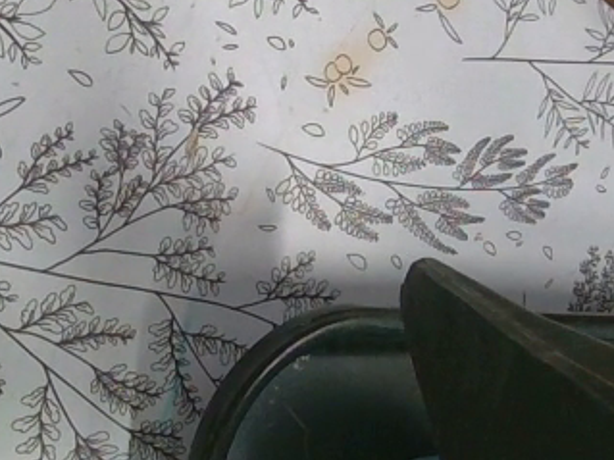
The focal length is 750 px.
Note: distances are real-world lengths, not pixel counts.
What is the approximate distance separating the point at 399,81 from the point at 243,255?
0.208 ft

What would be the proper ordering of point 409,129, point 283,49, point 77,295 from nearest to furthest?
1. point 77,295
2. point 283,49
3. point 409,129

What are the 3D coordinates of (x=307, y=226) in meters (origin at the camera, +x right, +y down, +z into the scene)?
(-0.001, -0.001, 0.190)

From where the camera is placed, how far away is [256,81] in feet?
0.581

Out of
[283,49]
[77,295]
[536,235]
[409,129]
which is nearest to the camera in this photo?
[77,295]

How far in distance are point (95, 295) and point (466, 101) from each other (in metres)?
0.117

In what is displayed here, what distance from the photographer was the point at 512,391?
10.9 centimetres

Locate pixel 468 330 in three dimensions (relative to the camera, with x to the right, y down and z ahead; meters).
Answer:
(0.025, 0.016, 0.124)

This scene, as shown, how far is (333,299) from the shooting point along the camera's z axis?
0.197 metres

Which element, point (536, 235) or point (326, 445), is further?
point (536, 235)

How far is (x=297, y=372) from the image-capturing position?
19.2cm

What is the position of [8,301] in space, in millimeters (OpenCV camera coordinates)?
(-62, 15, 150)

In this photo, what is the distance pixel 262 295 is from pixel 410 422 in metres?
0.061

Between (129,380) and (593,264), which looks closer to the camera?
(129,380)

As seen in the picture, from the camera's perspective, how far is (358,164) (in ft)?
0.646

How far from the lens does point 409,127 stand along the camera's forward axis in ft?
0.672

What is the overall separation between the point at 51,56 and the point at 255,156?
0.054m

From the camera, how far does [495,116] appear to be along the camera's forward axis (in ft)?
0.729

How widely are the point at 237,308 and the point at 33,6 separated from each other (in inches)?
3.30

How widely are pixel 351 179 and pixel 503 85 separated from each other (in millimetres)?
59

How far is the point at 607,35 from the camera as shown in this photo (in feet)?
0.804

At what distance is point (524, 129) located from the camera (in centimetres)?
22.9

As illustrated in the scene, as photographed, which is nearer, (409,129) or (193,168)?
(193,168)
